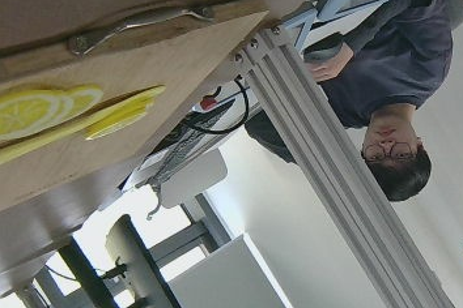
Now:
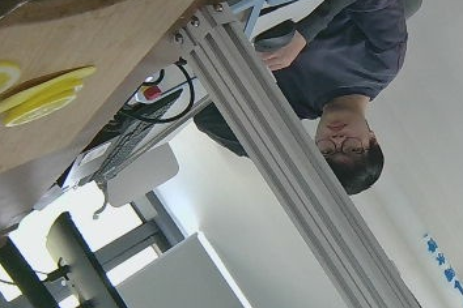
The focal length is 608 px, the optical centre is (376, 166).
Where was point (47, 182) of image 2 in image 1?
[111, 186]
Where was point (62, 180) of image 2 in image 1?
[122, 184]
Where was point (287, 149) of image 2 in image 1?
[336, 163]
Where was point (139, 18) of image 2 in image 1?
[206, 44]
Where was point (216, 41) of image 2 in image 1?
[272, 60]
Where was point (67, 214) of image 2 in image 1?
[127, 217]
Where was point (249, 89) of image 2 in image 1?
[302, 106]
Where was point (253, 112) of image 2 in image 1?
[305, 128]
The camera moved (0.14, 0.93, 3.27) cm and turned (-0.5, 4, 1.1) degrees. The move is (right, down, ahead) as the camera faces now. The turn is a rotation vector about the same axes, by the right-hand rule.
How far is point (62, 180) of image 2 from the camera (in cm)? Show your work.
In image 1: (122, 184)
Lens distortion: small
Corrected for the turn = (122, 184) rotated by (0.5, -4, -1.1) degrees = (71, 185)
Disparity in x = 71 - 62 = 9 px, too small to triangulate
Depth by eye ≈ 115.1 cm
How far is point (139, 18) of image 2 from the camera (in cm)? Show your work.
In image 1: (206, 44)
Lens distortion: small
Corrected for the turn = (206, 44) rotated by (0.5, -4, -1.1) degrees = (156, 39)
Disparity in y = 39 - 18 = 21 px
Pixels from centre = 39 - 166 = -127 px
Depth = (focal length · move down - pixels from centre · move ahead) / disparity = (608 · 0.93 - (-127) · 3.27) / 21 = (565.44 - (-415.29)) / 21 = 980.73 / 21 = 46.7 cm
